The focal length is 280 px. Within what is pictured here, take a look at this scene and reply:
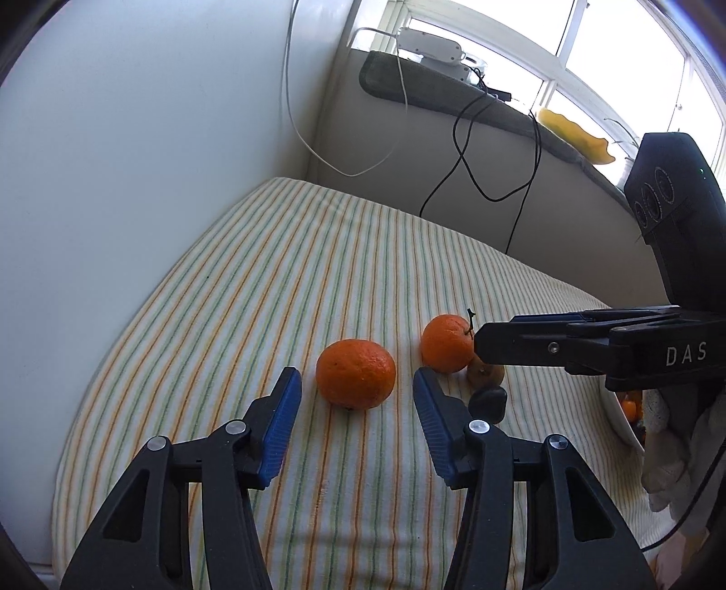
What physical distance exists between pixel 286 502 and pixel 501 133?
526 millimetres

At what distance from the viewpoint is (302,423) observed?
124 millimetres

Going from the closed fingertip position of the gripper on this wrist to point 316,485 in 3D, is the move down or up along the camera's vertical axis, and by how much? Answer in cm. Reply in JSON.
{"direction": "down", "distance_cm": 4.9}

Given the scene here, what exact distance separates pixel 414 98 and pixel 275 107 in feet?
0.803

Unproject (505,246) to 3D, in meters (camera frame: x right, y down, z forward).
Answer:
(0.304, -0.110, 0.510)

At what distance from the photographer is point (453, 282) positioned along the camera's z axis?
24.0cm

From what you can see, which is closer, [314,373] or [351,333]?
[314,373]

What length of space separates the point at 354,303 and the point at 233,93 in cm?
18.3

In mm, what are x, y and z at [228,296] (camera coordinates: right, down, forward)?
(-82, -2, 163)

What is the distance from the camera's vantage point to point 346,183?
0.467 meters

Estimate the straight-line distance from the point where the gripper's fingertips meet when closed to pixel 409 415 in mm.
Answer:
43

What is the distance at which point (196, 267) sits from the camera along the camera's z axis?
17.0cm

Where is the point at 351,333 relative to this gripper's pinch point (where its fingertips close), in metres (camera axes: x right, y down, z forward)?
(-0.004, -0.014, 0.041)

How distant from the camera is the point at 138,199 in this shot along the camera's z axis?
0.106 m

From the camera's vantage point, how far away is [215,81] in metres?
0.120

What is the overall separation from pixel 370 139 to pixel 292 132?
6.05 inches

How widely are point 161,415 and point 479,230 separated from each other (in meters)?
0.548

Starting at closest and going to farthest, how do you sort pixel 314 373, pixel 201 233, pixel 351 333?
1. pixel 314 373
2. pixel 351 333
3. pixel 201 233

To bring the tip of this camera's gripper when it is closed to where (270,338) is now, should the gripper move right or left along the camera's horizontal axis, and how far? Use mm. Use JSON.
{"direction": "left", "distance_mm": 50}

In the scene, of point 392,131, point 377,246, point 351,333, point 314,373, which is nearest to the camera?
point 314,373

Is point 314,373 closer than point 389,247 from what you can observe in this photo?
Yes

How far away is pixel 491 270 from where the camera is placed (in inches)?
10.72

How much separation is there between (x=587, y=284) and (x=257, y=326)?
740 mm

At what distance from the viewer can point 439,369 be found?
0.533 ft

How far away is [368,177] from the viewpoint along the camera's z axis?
453 mm

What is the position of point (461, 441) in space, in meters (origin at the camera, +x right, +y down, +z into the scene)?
(0.030, 0.042, 0.070)

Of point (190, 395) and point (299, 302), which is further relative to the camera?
point (299, 302)
